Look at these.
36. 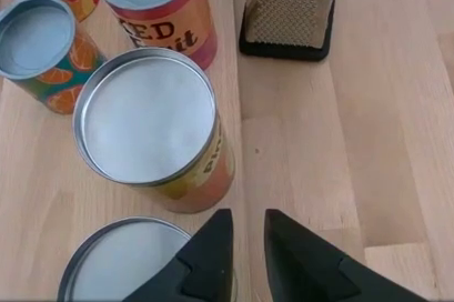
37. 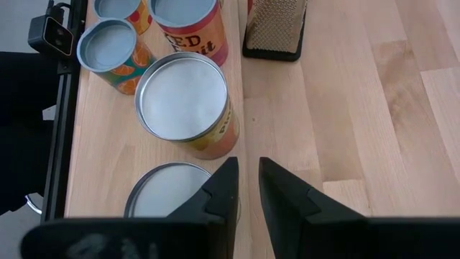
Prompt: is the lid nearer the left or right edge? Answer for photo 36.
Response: left

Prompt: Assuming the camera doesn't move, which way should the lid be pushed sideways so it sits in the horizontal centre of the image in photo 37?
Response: right

